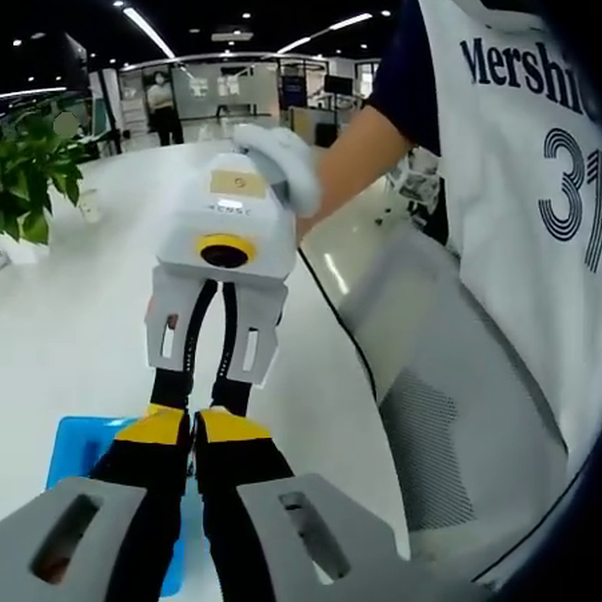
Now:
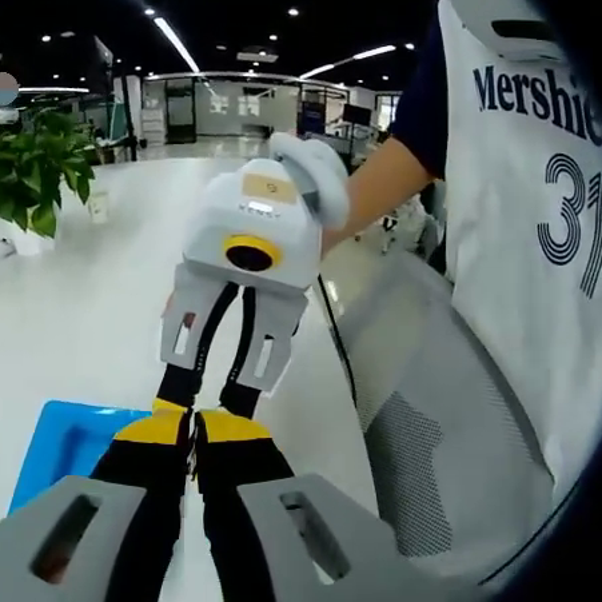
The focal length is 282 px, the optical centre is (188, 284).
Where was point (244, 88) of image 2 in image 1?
[222, 69]
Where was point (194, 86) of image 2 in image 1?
[171, 71]
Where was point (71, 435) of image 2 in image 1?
[87, 450]
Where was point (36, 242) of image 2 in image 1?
[30, 250]
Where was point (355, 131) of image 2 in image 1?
[338, 101]
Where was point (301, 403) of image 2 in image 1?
[314, 388]
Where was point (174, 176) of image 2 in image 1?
[161, 165]
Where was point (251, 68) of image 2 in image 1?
[227, 48]
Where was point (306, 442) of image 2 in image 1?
[323, 427]
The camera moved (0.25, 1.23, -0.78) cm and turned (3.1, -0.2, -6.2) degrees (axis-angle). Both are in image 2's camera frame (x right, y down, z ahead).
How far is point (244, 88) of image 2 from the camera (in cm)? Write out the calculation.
Match in image 1: (222, 69)
Lens distortion: too large to triangulate
Estimated depth: about 491.9 cm
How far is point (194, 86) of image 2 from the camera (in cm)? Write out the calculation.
Match in image 1: (171, 71)
Lens distortion: too large to triangulate
Estimated depth: about 508.3 cm
